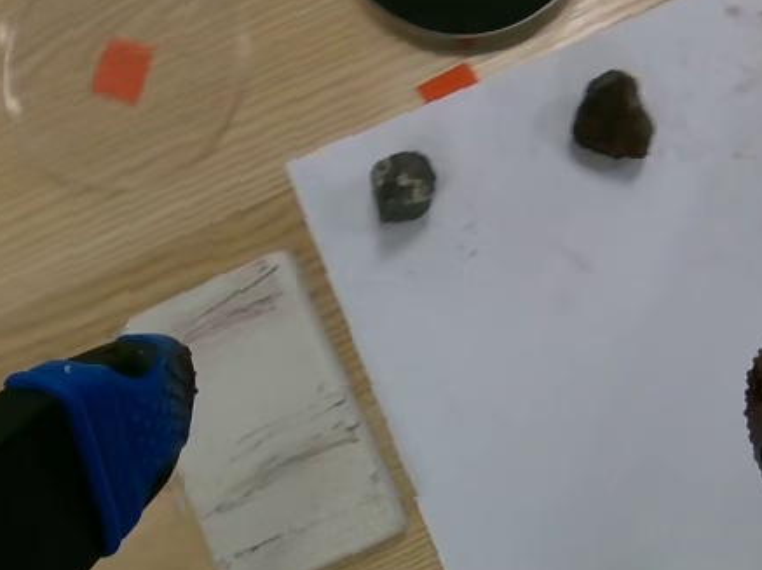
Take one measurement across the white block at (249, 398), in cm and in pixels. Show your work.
Real span ≈ 10.0 cm
Endpoints: (200, 285), (322, 566)
Span in the image = √((322 − 200)² + (566 − 285)²) = 306 px
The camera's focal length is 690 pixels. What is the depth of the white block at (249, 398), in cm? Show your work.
Distance = focal length × real span ÷ span in the image = 690 × 10.0 ÷ 306 = 22.5 cm
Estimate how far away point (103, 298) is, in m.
0.242
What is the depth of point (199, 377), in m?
0.224
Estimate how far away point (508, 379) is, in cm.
22.9
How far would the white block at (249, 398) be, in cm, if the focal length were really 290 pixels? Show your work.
Distance = focal length × real span ÷ span in the image = 290 × 10.0 ÷ 306 = 9.5 cm
